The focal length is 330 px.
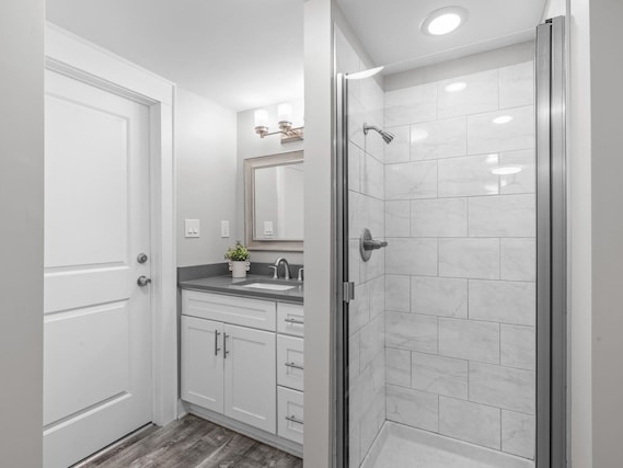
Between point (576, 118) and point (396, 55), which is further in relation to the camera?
point (396, 55)

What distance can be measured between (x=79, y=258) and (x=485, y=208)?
1982 mm

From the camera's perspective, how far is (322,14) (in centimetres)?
138

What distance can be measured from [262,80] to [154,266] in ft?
4.61

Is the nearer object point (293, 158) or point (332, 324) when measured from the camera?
point (332, 324)

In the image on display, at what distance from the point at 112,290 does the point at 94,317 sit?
17 centimetres

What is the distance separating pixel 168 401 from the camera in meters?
2.13

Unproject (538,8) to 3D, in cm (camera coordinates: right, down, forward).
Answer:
(96, -96, 144)

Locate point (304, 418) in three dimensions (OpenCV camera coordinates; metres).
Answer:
(-0.03, 0.78, 1.41)

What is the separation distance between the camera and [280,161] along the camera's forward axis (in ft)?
8.33

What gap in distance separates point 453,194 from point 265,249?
1.61 metres

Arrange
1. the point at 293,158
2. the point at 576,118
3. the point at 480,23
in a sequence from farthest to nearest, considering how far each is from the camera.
the point at 293,158
the point at 480,23
the point at 576,118

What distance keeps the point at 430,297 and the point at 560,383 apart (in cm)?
46

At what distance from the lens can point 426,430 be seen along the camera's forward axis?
4.48 ft

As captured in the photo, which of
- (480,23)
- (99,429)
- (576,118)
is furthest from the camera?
(99,429)

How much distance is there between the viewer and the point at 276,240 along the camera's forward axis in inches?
101

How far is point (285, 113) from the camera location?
7.75 feet

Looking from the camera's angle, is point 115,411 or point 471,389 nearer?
point 471,389

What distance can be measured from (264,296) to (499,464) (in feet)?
4.10

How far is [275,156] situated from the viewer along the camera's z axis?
2.56 meters

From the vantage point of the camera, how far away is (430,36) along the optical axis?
1.63 meters

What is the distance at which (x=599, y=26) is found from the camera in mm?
859

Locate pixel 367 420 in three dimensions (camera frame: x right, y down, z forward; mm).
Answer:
(233, 779, 1406)
